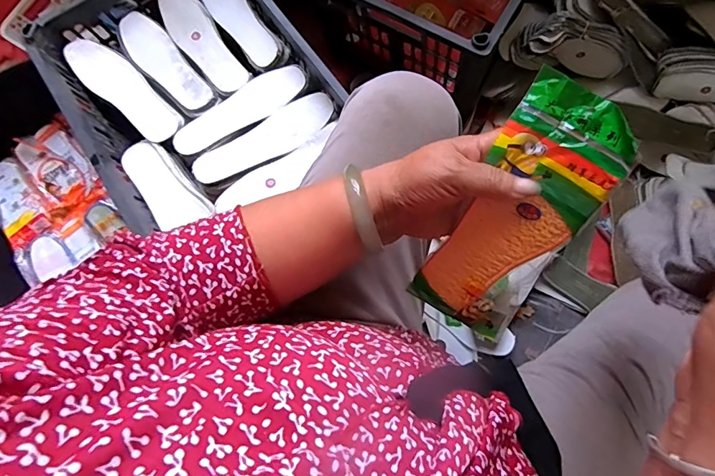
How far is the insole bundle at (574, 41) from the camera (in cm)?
78.6
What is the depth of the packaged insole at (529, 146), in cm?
33.4
